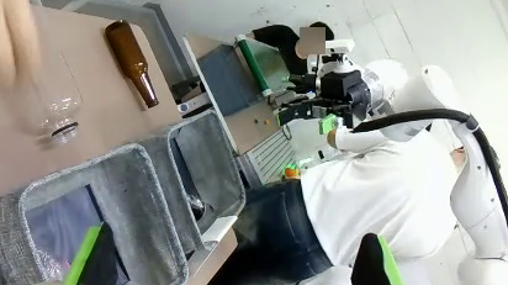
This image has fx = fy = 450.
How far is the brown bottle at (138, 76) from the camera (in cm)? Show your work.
Physical size ~ 19.1 cm
Edge pixels: (113, 22), (152, 106)
Size in pixels = sqrt((152 - 113)**2 + (106 - 22)**2) = 93 px
Distance = focal length * physical size / size in pixels = 450 * 19.1 / 93 = 92.4 cm
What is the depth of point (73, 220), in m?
0.60
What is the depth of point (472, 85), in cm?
253.3
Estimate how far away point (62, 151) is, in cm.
64.5
